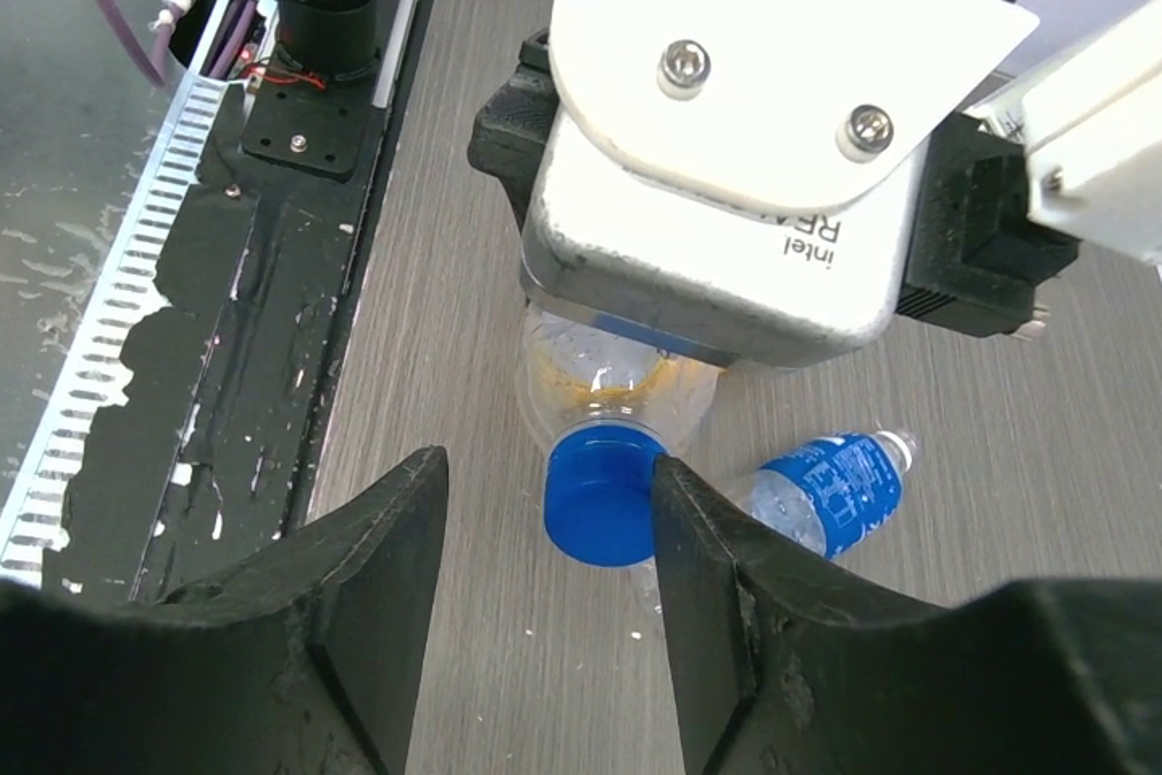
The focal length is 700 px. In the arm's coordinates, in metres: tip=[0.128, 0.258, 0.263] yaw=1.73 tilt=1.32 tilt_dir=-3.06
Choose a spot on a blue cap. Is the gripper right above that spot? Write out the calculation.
Blue cap: at (599, 467)
Where the gripper would land: (544, 468)
Offset right in the image ≈ 0.014 m
Offset up in the image ≈ 0.003 m
Image right, in the arm's axes = (cos(yaw), sin(yaw)) = (cos(1.73), sin(1.73)) = (-0.159, 0.987)
Image up, in the arm's axes = (-sin(yaw), cos(yaw)) = (-0.987, -0.159)
Move = offset right · image right + offset up · image up = 0.014 · (-0.159, 0.987) + 0.003 · (-0.987, -0.159) = (-0.005, 0.013) m
Target = tip + move = (0.128, 0.258) + (-0.005, 0.013) = (0.123, 0.271) m
Distance to move = √((-0.005)² + 0.013²) = 0.014 m
Lined up (within 0.02 m)? 0.014 < 0.02, so yes
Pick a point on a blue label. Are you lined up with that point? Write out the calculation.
Blue label: at (838, 467)
Where the gripper would land: (544, 468)
Offset right in the image ≈ 0.228 m
Offset up in the image ≈ 0.081 m
Image right, in the arm's axes = (cos(yaw), sin(yaw)) = (cos(1.73), sin(1.73)) = (-0.159, 0.987)
Image up, in the arm's axes = (-sin(yaw), cos(yaw)) = (-0.987, -0.159)
Move = offset right · image right + offset up · image up = 0.228 · (-0.159, 0.987) + 0.081 · (-0.987, -0.159) = (-0.116, 0.212) m
Target = tip + move = (0.128, 0.258) + (-0.116, 0.212) = (0.012, 0.470) m
Distance to move = √((-0.116)² + 0.212²) = 0.242 m
Lined up (within 0.02 m)? 0.242 ≥ 0.02, so no
